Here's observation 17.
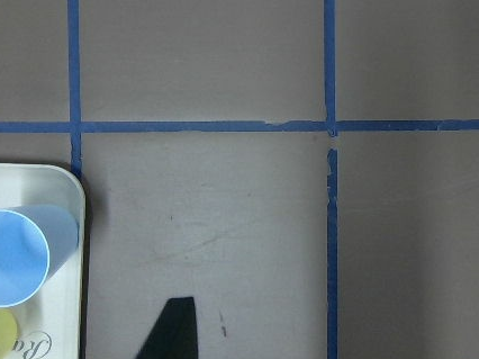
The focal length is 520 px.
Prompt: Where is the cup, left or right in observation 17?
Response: Left

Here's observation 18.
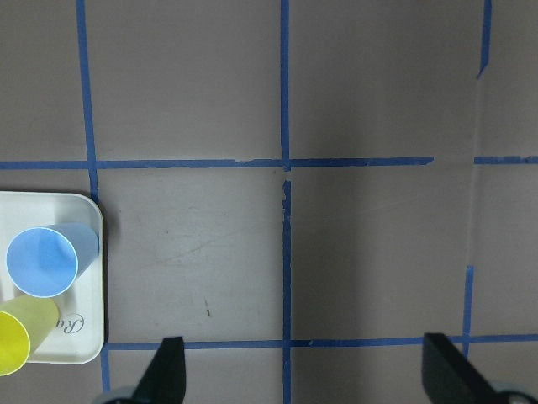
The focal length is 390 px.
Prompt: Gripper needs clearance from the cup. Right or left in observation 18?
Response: Right

